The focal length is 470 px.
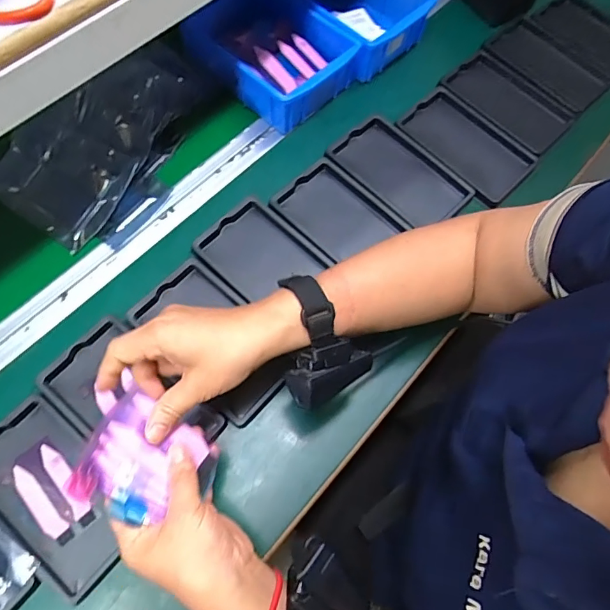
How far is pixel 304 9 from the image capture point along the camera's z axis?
56.5cm

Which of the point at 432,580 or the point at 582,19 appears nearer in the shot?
the point at 432,580

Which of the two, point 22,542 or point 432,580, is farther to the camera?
point 22,542

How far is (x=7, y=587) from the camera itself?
37.2 cm

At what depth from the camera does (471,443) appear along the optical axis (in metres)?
0.308

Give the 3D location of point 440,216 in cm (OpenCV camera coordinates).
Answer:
(15.5, -10.1, 53.4)

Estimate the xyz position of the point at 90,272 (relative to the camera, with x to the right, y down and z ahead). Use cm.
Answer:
(-22.7, -3.5, 49.4)

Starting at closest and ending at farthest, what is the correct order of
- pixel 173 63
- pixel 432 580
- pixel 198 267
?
pixel 432 580
pixel 198 267
pixel 173 63

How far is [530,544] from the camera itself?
0.670 feet

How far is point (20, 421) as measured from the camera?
423mm

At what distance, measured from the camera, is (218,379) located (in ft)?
1.106

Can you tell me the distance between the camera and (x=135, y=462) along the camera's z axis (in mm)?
343

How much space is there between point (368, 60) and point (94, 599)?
2.060 feet

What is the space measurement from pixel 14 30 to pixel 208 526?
35.6 cm

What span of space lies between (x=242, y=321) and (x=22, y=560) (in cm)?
26.9

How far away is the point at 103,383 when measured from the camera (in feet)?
1.162

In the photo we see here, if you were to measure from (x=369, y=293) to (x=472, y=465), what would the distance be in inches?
5.76

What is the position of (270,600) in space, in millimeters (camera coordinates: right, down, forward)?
(-24, 205, 324)

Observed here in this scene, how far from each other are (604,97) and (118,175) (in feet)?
2.026

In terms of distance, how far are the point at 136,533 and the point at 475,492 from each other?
231 mm

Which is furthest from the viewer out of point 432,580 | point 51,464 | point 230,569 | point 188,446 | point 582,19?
point 582,19

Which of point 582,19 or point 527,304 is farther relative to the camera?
point 582,19

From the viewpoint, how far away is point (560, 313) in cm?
29.2
